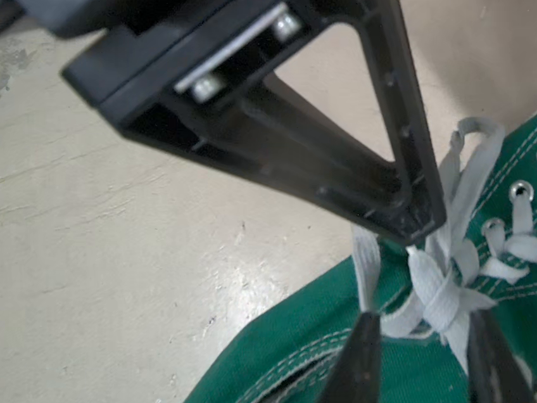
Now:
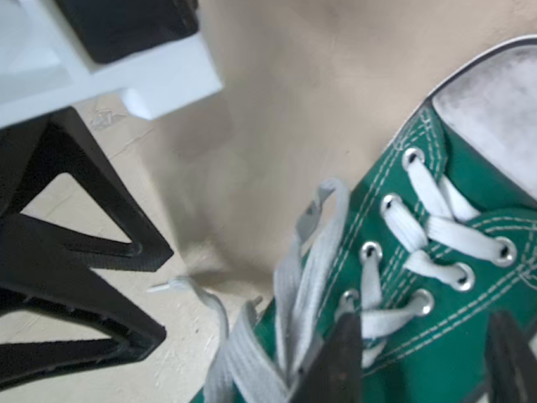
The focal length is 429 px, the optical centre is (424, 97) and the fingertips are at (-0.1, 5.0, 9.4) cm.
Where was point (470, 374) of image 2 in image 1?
out of view
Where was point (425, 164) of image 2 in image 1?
out of view
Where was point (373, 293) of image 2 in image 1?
[525, 224]
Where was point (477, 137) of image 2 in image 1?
out of view
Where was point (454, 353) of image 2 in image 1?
out of view
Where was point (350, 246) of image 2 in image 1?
[501, 181]
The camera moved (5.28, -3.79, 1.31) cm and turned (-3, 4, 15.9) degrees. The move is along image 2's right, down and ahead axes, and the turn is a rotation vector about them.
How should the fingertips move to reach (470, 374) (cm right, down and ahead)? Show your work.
Match in image 1: out of view, so can't triangulate
Depth by eye ≈ 14.3 cm
Right of the camera ≈ 1.5 cm
Down from the camera ≈ 8.7 cm
Offset = (right, down, depth) - fingertips = (1.5, 8.7, 14.3) - (-0.1, 5.0, 9.4) = (1.6, 3.7, 4.9) cm
Between the fingers? no
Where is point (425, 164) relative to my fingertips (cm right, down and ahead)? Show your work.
Match in image 1: out of view, so can't triangulate
Depth by eye ≈ 15.8 cm
Right of the camera ≈ 0.0 cm
Down from the camera ≈ 2.3 cm
Offset = (right, down, depth) - fingertips = (0.0, 2.3, 15.8) - (-0.1, 5.0, 9.4) = (0.1, -2.7, 6.4) cm
Between the fingers? no
